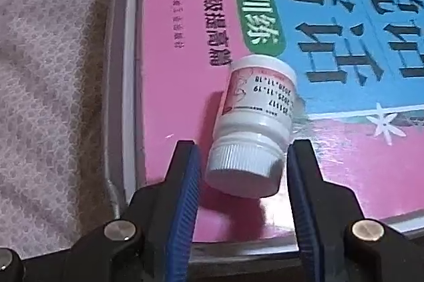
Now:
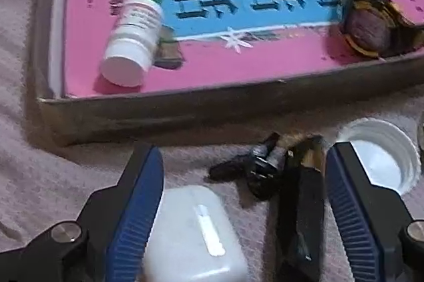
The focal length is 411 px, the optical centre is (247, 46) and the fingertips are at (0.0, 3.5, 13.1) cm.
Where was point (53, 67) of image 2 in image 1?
[126, 148]
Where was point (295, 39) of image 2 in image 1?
out of view
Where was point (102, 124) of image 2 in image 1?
[215, 265]
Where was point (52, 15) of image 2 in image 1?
[124, 52]
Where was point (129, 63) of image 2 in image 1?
[258, 180]
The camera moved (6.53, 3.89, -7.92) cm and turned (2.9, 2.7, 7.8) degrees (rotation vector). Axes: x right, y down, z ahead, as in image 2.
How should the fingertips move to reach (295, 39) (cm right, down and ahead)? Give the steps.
Match in image 1: out of view, so can't triangulate
Depth by eye: about 26.2 cm
Right of the camera = (x - centre x) * depth / focal length = (295 - 247) * 26.2 / 411 = 3.1 cm
Down from the camera = (y - centre y) * depth / focal length = (39 - 46) * 26.2 / 411 = -0.4 cm
From the fingertips = (right, down, depth) - fingertips = (3.1, -0.4, 26.2) - (0.0, 3.5, 13.1) = (3.1, -3.9, 13.1) cm
Between the fingers? no
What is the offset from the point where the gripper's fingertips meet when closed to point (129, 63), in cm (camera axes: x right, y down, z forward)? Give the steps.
Match in image 1: (258, 180)
Lens distortion: small
Corrected for the turn = (258, 180) rotated by (-2.9, -2.7, -7.8) degrees = (259, 202)
Shift in y = 202 - 63 = 139 px
Pixels from centre = 202 - 46 = 156 px
Depth = (focal length * move down - pixels from centre * move ahead) / shift = (411 * 3.89 - 156 * (-7.92)) / 139 = (1598.79 - (-1235.52)) / 139 = 2834.31 / 139 = 20.4 cm
Right of the camera: about -6.0 cm
Down from the camera: about 0.9 cm
From the fingertips = (right, down, depth) - fingertips = (-6.0, 0.9, 20.4) - (0.0, 3.5, 13.1) = (-6.0, -2.6, 7.3) cm
Between the fingers? no
